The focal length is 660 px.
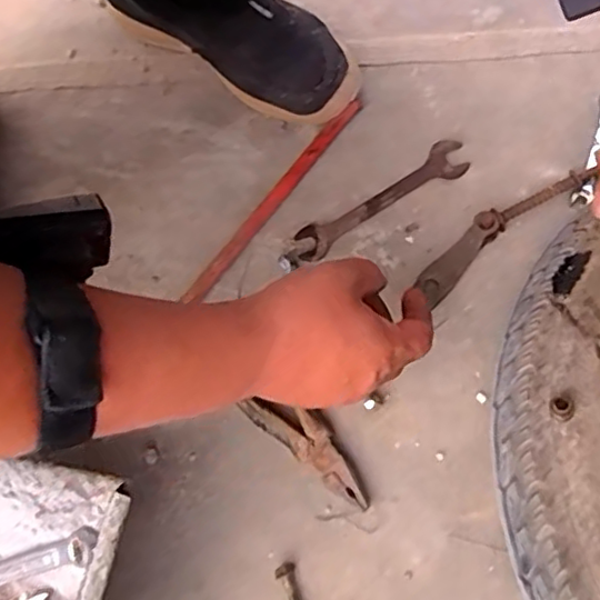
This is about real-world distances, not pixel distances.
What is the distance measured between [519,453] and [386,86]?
346mm

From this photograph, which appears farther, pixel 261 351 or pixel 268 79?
pixel 268 79

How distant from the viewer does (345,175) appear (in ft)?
1.817

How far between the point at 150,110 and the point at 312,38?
163 mm

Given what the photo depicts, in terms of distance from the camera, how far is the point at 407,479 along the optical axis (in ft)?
1.571

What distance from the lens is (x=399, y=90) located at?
573 mm

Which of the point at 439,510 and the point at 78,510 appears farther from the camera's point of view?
the point at 439,510

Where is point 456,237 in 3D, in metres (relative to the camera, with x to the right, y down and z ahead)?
(0.130, -0.054, 0.528)

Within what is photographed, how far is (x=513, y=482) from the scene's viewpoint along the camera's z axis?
38.8cm

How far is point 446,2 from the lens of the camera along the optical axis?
0.593 meters

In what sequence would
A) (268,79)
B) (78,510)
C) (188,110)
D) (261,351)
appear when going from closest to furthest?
(261,351), (78,510), (268,79), (188,110)

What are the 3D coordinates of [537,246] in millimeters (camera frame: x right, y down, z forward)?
(193, -45, 513)

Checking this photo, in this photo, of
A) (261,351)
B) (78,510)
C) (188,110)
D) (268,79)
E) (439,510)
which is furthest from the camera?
(188,110)

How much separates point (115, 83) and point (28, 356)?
1.393 feet

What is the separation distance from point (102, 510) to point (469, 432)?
23.9 centimetres

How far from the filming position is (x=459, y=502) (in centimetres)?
46.6

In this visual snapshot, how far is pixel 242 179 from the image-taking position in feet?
1.831

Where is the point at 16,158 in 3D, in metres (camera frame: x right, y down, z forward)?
(-0.251, -0.132, 0.615)

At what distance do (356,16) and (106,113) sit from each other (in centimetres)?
25.2

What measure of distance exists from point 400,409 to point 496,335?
9.1 cm

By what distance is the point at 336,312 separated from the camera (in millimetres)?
357

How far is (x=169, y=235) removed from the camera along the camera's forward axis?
547 mm

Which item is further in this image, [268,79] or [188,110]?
[188,110]
